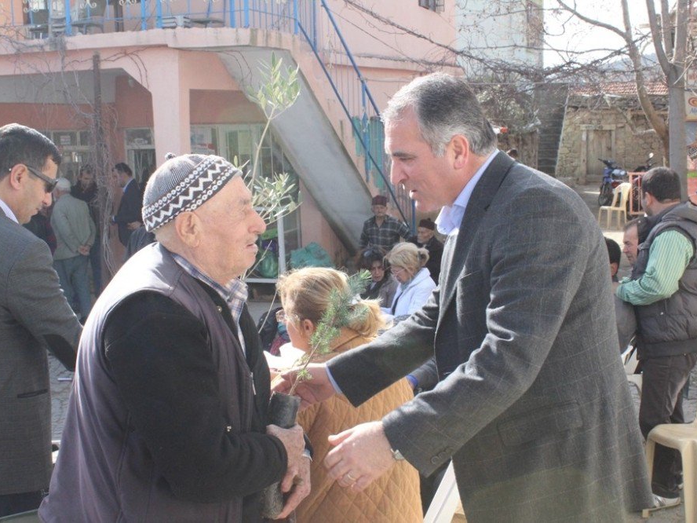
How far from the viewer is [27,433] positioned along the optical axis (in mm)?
2818

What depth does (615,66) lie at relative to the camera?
8.37 meters

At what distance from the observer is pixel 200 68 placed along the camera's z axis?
28.6ft

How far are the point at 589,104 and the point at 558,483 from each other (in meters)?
9.28

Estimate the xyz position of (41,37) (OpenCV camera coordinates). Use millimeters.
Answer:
(-3641, -2656, 9360)

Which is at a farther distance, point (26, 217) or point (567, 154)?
point (567, 154)

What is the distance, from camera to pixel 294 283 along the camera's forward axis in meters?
3.02

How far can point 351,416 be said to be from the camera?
8.91ft

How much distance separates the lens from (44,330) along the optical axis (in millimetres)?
2744

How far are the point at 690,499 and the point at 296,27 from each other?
6.85 m

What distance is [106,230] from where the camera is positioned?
30.4ft

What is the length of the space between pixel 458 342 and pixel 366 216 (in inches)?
333

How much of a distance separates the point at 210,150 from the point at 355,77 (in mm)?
2287

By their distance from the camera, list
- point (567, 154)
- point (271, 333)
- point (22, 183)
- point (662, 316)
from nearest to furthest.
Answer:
point (22, 183)
point (662, 316)
point (271, 333)
point (567, 154)

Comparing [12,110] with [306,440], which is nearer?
[306,440]

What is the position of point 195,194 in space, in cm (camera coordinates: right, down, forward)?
(-39, -17, 203)

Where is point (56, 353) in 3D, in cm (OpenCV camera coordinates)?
(-102, 32, 276)

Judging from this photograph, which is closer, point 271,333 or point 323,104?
point 271,333

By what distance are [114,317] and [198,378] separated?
0.79 ft

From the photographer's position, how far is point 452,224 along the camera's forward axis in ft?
7.88

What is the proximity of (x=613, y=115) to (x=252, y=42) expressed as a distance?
21.2m

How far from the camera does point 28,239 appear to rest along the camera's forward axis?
9.12ft

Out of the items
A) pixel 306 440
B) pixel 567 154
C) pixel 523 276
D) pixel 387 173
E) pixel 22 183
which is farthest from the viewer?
pixel 567 154
